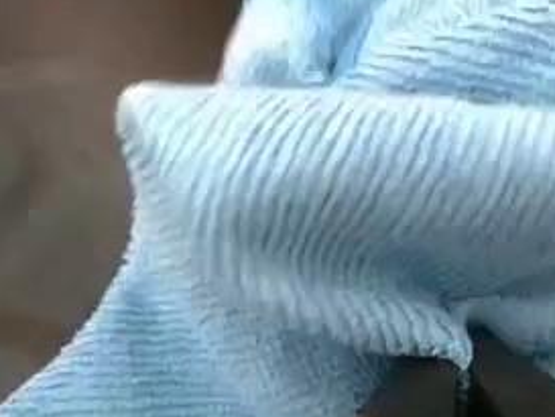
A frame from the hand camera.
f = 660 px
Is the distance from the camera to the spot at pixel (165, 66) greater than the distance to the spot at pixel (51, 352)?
Yes.
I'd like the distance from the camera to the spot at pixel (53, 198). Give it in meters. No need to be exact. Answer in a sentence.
I'd say 0.24m.
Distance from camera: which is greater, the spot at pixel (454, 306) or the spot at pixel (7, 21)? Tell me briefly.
The spot at pixel (7, 21).
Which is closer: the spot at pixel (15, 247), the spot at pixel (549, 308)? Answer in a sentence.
The spot at pixel (549, 308) is in front.
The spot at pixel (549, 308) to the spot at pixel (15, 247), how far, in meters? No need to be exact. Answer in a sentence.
They're about 0.19m apart.
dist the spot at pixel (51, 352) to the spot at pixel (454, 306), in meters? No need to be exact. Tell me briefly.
Just about 0.16m.
